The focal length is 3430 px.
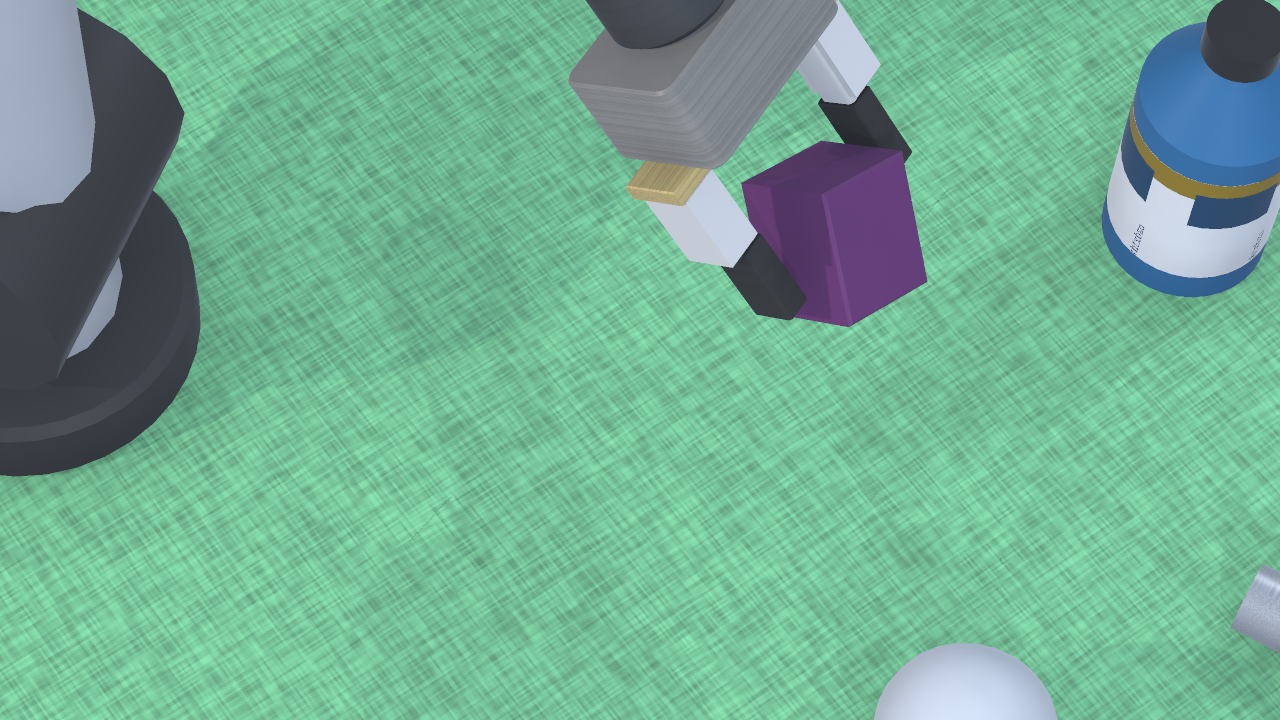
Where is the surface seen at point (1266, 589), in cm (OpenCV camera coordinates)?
(23.1, 8.5, 126.6)

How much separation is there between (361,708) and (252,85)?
0.918 feet

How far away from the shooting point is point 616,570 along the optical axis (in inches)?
50.81

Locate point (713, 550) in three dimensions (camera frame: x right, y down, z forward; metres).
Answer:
(0.028, 0.072, 1.296)

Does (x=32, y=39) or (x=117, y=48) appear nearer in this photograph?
(x=32, y=39)

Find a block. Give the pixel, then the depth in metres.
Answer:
(840,228), 1.049 metres

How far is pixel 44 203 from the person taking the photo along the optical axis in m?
1.197

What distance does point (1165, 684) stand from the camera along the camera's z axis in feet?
4.181

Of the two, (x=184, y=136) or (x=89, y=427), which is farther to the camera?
(x=184, y=136)

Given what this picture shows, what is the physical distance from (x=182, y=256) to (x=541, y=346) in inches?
5.63

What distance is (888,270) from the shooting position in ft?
3.497

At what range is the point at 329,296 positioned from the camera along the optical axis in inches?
52.97

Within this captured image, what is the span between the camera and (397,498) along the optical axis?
1303 mm

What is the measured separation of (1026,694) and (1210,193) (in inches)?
8.49

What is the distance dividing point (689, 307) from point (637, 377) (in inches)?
1.49

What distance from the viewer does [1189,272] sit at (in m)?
1.342

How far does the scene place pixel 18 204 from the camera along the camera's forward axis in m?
1.187

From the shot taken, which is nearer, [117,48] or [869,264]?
[869,264]
